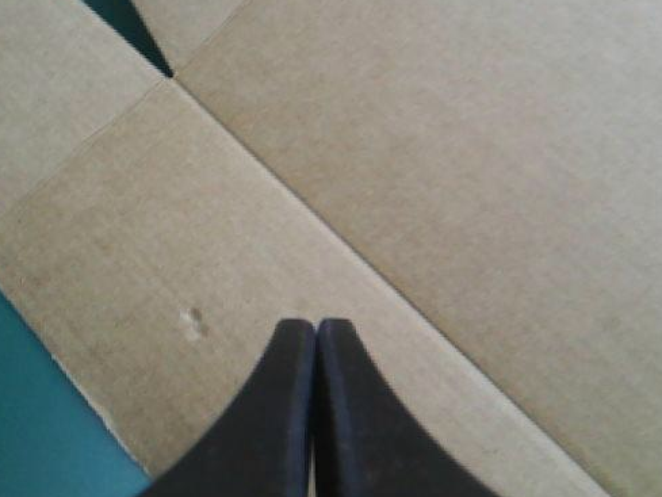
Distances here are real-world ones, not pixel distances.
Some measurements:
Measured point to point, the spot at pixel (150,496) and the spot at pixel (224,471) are 0.8 centimetres apart.
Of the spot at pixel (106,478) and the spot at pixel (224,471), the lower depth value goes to the spot at pixel (224,471).
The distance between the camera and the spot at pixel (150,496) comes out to 6.9 centimetres.
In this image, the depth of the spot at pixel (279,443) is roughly 8.1 centimetres.
